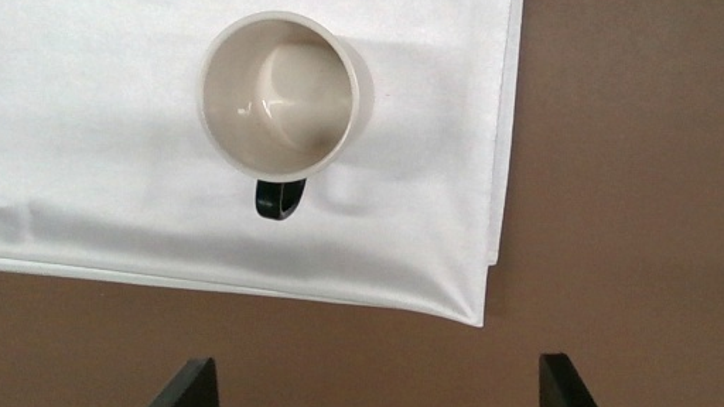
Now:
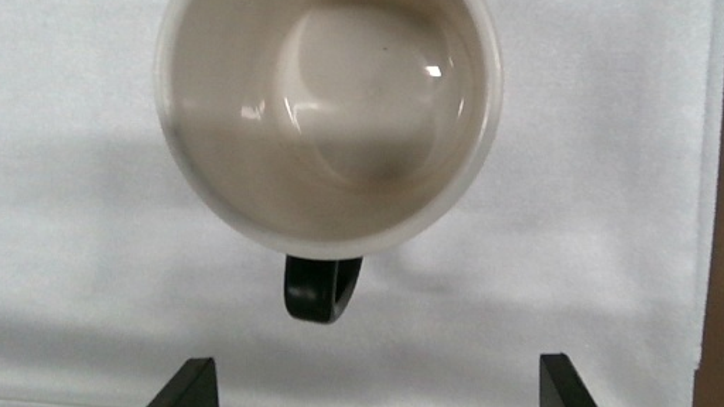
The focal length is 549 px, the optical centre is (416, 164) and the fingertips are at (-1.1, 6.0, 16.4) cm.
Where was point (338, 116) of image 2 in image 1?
[294, 109]
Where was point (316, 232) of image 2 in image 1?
[272, 169]
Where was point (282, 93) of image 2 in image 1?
[261, 96]
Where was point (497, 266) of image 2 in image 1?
[383, 201]
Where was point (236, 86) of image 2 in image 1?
[236, 92]
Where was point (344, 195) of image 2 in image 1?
[294, 155]
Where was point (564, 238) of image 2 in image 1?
[422, 186]
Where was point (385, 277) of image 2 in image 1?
[318, 204]
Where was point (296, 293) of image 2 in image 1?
[261, 203]
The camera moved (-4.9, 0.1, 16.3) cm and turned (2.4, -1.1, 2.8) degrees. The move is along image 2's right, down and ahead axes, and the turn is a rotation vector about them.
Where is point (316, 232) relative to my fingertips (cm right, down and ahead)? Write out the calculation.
Match in image 1: (272, 169)
Lens distortion: small
With the camera's turn undone = (272, 169) rotated by (-2.4, 1.1, -2.8) degrees = (284, 199)
Disparity in y = 199 - 232 = -33 px
Pixels from centre = 199 - 164 = 35 px
Depth = (focal length * move down - pixels from centre * move ahead) / disparity = (549 * 0.1 - 35 * 16.3) / (-33) = (54.9 - 570.5) / (-33) = -515.6 / (-33) = 15.6 cm
Right of the camera = (x - centre x) * depth / focal length = (316 - 416) * 15.6 / 549 = -2.8 cm
Down from the camera = (y - centre y) * depth / focal length = (232 - 164) * 15.6 / 549 = 1.9 cm
From the fingertips = (right, down, depth) - fingertips = (-2.8, 1.9, 15.6) - (-1.1, 6.0, 16.4) = (-1.7, -4.1, -0.8) cm
If I closed now, would that point be between the fingertips? no
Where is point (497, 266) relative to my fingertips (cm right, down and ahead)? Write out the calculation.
Match in image 1: (383, 201)
Lens distortion: small
With the camera's turn undone = (383, 201) rotated by (-2.4, 1.1, -2.8) degrees = (396, 225)
Disparity in x = 396 - 497 = -101 px
Pixels from centre = 396 - 416 = -20 px
Depth = (focal length * move right - pixels from centre * move ahead) / disparity = (549 * (-4.9) - (-20) * 16.3) / (-101) = (-2690.1 - (-326)) / (-101) = -2364.1 / (-101) = 23.4 cm
Right of the camera = (x - centre x) * depth / focal length = (497 - 416) * 23.4 / 549 = 3.5 cm
Down from the camera = (y - centre y) * depth / focal length = (266 - 164) * 23.4 / 549 = 4.3 cm
From the fingertips = (right, down, depth) - fingertips = (3.5, 4.3, 23.4) - (-1.1, 6.0, 16.4) = (4.6, -1.7, 7.0) cm
If I closed now, would that point be between the fingertips? no
